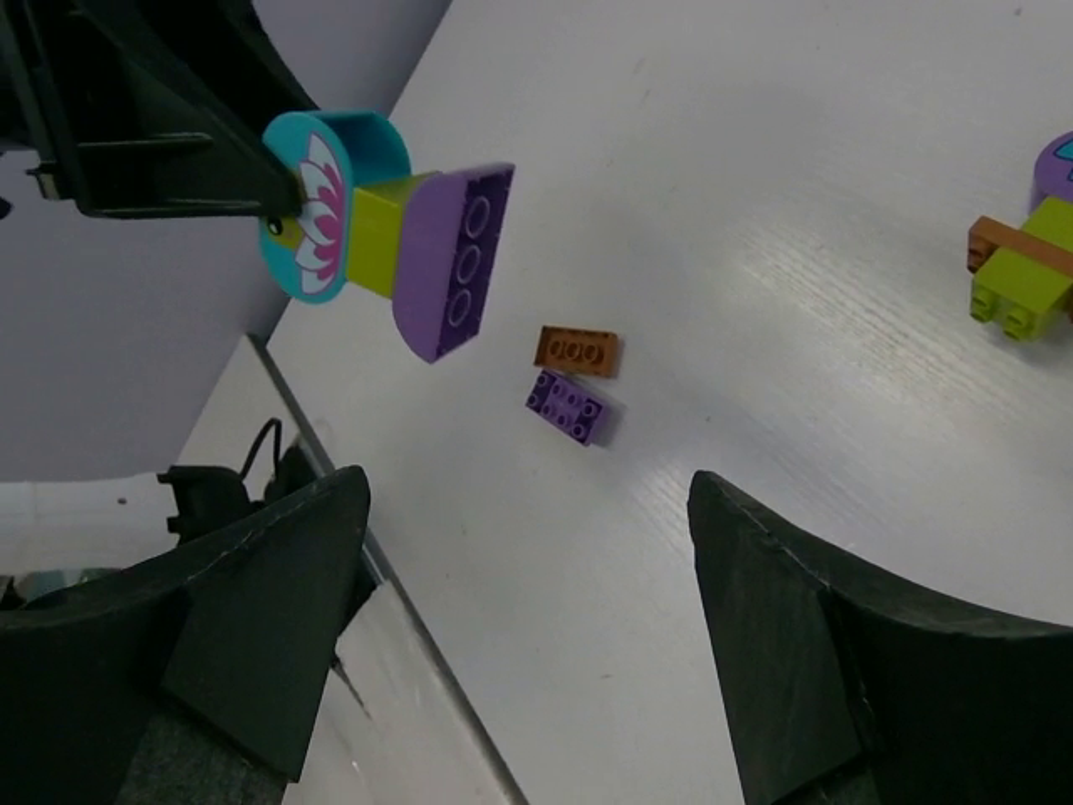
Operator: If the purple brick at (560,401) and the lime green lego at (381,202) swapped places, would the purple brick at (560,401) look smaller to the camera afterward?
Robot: no
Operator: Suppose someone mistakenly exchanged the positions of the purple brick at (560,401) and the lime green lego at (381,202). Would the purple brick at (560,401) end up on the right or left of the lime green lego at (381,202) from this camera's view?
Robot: left
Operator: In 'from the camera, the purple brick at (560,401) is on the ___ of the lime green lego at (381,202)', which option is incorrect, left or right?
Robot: left
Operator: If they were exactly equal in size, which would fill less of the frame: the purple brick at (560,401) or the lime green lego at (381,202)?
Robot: the purple brick
